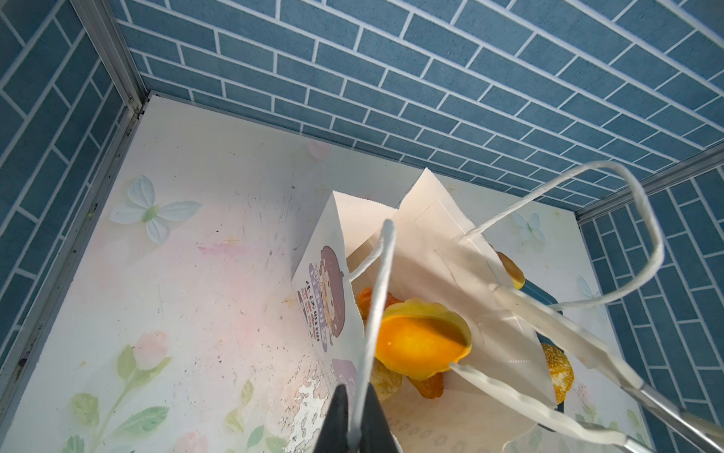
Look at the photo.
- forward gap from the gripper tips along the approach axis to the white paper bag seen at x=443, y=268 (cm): 13.7
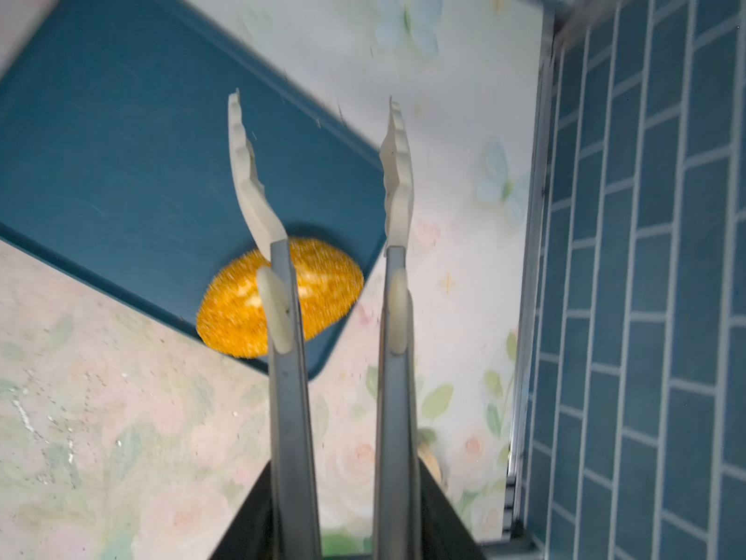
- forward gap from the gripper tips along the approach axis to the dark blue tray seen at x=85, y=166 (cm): 25.9
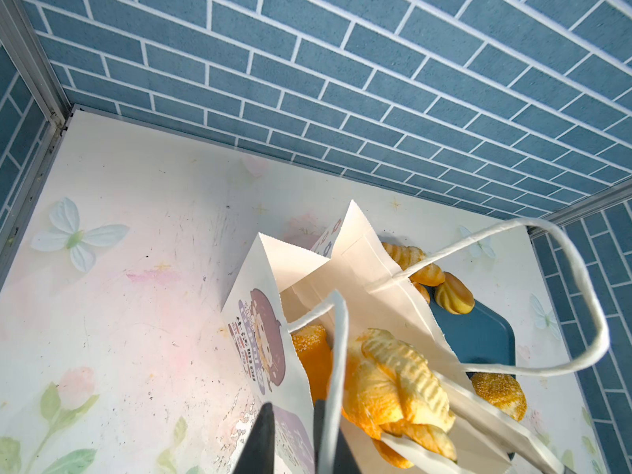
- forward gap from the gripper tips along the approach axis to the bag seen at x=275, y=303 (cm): 7.8
